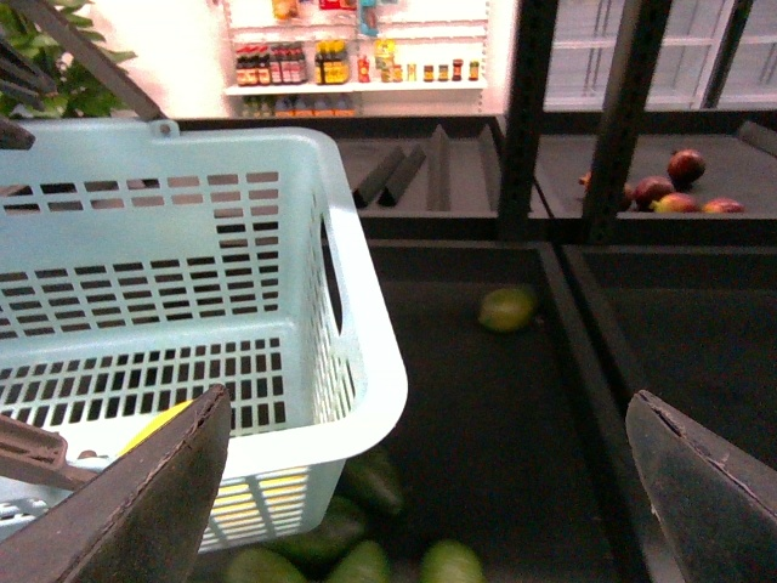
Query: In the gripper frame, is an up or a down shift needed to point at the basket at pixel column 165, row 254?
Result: down
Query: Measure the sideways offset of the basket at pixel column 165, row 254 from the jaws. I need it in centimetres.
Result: 20.0 centimetres to the left
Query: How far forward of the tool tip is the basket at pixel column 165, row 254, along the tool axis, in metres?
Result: 0.299 metres
